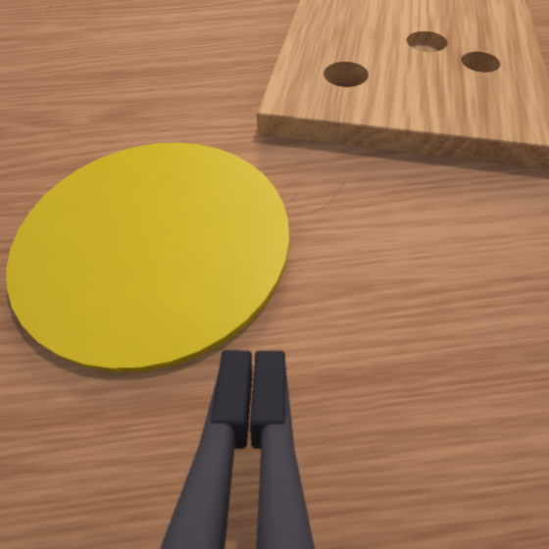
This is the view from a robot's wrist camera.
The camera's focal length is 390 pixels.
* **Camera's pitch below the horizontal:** 57°
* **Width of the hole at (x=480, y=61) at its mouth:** 1.8 cm
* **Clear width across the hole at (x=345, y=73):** 2.1 cm
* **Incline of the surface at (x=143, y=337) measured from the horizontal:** 0°
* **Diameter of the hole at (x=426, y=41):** 2.0 cm
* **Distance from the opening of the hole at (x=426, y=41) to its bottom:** 0.6 cm
